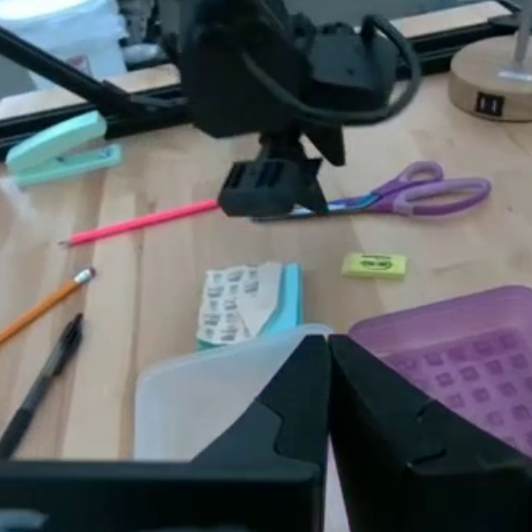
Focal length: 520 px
1. If the pink-red pencil at pixel 117,229 and the purple-handled scissors at pixel 419,184 swapped places, would the pink-red pencil at pixel 117,229 end up farther left in the picture?
a. yes
b. no
b. no
2. Someone directly in front of the camera, looking back at it, wants to face the orange pencil at pixel 82,278. Should they turn left or right?
a. right
b. left
a. right
3. Trimming one side off the image so that the pink-red pencil at pixel 117,229 is cut out, which side goes, the right or left?
a. left
b. right
a. left
4. To help a person at the camera spot the purple-handled scissors at pixel 419,184, should I tell them it's left or right of the orange pencil at pixel 82,278?
a. right
b. left
a. right
5. If a waterline drawn on the image rose steadily from its bottom edge, which of the purple-handled scissors at pixel 419,184 or the orange pencil at pixel 82,278 would it reach first?
a. the purple-handled scissors
b. the orange pencil
b. the orange pencil
